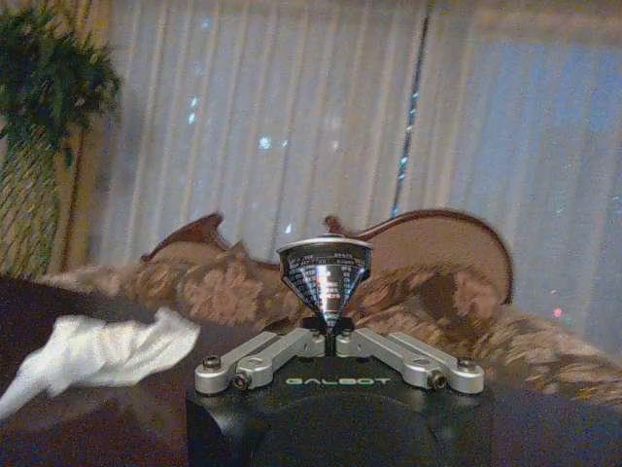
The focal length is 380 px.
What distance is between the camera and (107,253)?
2.609 m

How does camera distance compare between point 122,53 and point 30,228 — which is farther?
point 122,53

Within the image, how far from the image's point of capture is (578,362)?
0.932 m

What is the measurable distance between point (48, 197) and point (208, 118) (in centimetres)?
104.8

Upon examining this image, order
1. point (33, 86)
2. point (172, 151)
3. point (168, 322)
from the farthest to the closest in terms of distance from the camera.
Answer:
point (172, 151)
point (33, 86)
point (168, 322)

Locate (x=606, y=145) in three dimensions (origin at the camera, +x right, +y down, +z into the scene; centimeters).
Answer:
(170.6, -51.5, 214.2)

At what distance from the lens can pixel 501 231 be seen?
7.303 ft

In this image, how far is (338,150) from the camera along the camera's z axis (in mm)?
2356

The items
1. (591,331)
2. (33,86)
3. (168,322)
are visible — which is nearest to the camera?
(168,322)

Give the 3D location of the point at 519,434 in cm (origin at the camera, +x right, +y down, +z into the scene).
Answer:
(19.0, 17.7, 33.6)

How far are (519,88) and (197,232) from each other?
2010mm

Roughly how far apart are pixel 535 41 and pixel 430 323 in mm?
1923

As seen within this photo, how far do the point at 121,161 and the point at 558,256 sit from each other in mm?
2818

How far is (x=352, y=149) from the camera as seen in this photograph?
92.29 inches

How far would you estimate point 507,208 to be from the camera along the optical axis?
2228 mm

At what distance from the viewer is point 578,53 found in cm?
217.4

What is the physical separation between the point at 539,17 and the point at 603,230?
1290 millimetres

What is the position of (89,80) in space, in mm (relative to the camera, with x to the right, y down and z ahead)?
(-1049, -753, 1822)

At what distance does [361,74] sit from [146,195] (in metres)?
1.608

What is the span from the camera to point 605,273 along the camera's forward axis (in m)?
2.128

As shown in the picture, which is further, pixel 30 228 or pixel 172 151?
pixel 172 151

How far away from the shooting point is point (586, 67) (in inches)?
85.31

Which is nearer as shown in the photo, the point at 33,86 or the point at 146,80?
the point at 33,86
